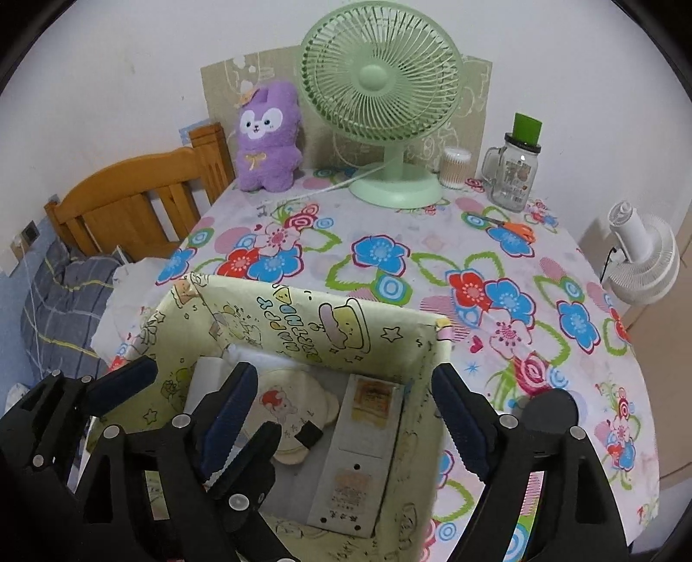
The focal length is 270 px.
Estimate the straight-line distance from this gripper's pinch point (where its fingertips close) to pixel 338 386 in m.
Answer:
0.083

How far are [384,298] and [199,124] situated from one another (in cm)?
56.4

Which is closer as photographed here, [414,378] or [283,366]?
[414,378]

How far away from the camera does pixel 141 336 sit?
5.64 inches

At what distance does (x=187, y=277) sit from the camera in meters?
0.179

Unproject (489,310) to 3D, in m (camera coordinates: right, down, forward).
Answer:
(0.163, 0.016, 0.267)

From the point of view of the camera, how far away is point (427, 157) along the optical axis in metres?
0.498

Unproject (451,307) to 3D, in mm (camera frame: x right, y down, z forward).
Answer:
(115, 12, 267)

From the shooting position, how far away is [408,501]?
3.76 inches

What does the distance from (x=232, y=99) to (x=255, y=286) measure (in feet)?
1.665

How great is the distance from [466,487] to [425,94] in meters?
0.403

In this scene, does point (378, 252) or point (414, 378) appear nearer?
point (414, 378)

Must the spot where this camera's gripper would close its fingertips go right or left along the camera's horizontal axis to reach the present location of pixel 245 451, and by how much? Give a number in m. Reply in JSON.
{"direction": "left", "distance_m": 0.037}

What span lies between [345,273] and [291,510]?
0.249 m

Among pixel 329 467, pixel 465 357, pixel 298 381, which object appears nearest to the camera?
pixel 329 467

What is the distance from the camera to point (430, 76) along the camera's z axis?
0.716 feet

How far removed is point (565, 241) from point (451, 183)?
9.98 inches

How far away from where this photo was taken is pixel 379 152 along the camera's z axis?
50.3 centimetres

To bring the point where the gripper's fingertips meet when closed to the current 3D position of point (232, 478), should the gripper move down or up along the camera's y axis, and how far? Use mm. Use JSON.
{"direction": "down", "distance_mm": 23}

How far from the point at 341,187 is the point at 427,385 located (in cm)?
41.8

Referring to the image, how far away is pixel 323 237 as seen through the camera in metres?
0.361

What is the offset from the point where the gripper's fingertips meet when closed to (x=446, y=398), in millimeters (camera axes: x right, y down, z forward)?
(39, 4, -36)

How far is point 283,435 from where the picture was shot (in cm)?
17.6

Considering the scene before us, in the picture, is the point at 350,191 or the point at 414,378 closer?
the point at 414,378

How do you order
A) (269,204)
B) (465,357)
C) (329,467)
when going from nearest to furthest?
(329,467), (465,357), (269,204)

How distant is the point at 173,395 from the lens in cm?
16.6

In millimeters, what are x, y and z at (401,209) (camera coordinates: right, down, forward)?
(93, -139, 408)
